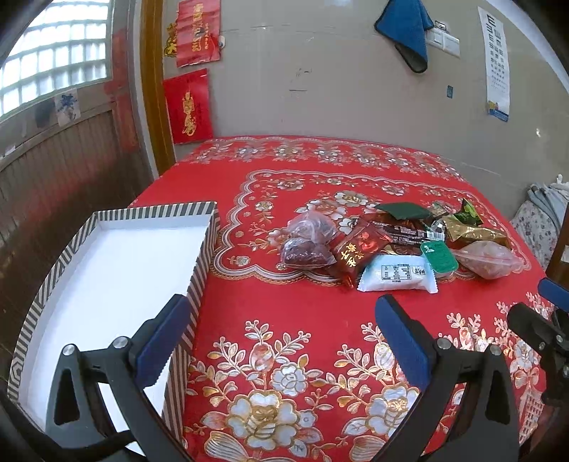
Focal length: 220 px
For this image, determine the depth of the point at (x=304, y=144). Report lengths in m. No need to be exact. 0.59m
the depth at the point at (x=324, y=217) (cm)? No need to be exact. 24cm
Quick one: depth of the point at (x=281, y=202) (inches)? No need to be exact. 13in
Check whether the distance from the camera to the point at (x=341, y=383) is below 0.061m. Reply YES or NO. NO
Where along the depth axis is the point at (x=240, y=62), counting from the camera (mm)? 522mm
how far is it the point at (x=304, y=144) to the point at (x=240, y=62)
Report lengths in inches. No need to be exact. 14in
